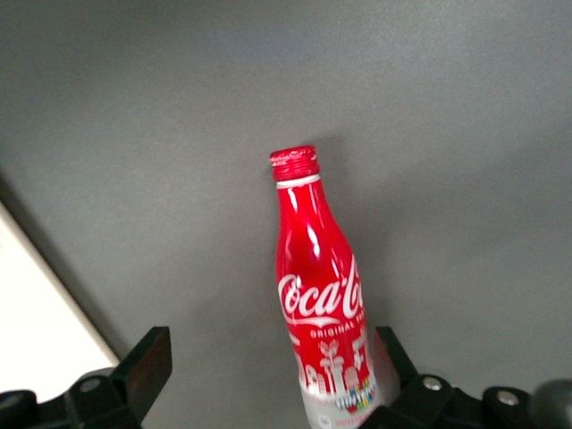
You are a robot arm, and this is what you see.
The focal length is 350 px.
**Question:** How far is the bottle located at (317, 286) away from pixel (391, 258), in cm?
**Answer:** Approx. 7.1 centimeters.

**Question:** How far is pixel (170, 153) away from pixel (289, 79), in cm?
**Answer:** Approx. 9.4 centimeters.

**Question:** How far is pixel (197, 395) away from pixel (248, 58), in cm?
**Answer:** Approx. 25.6 centimeters.

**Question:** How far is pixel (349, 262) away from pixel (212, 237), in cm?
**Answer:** Approx. 10.1 centimeters.

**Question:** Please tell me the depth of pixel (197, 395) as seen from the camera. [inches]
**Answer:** Approx. 10.8 inches.

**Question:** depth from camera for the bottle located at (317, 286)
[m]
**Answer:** Approx. 0.191 meters.

